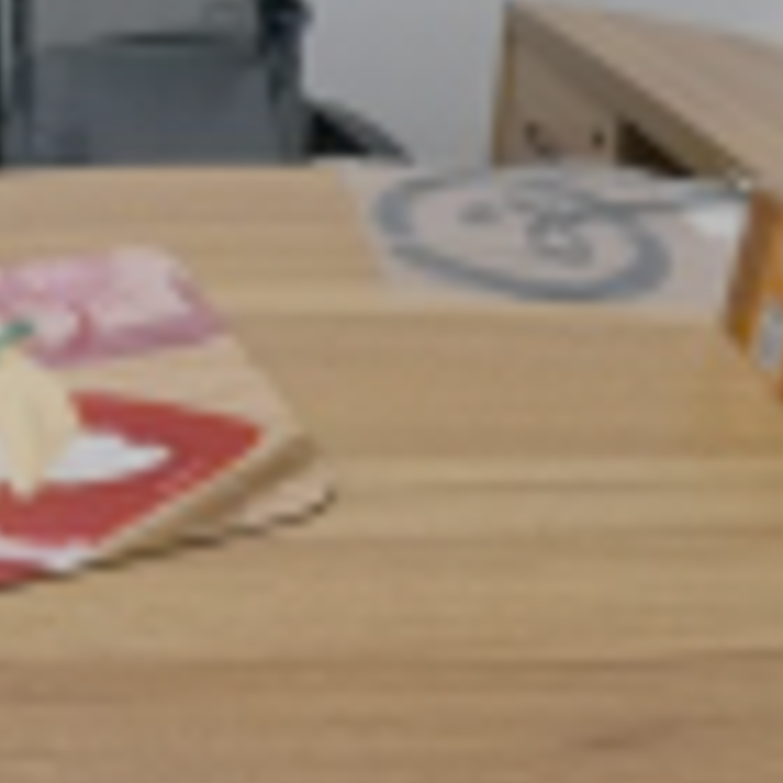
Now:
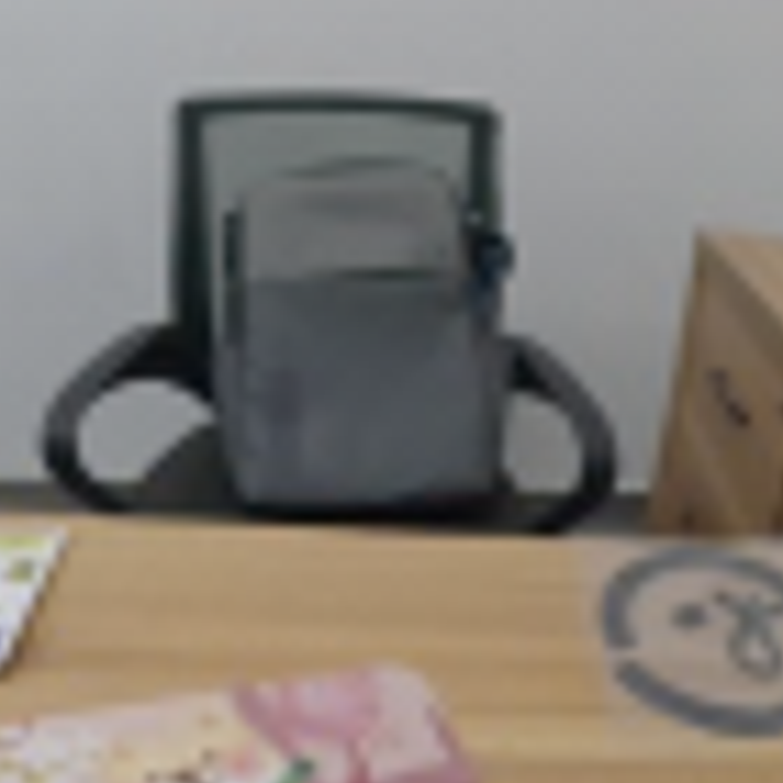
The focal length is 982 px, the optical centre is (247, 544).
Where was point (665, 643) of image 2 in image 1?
[452, 233]
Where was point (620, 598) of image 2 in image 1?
[399, 201]
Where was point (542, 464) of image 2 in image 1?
hidden
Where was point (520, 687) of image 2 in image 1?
[280, 262]
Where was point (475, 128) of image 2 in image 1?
out of view
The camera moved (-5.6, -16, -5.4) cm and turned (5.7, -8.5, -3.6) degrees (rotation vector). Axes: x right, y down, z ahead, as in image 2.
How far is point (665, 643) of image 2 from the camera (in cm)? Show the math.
Match in image 1: (452, 233)
Lens distortion: too large to triangulate
Depth ≈ 52.4 cm
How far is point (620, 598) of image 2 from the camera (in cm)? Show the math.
Match in image 1: (399, 201)
Lens distortion: too large to triangulate
Depth ≈ 55.9 cm
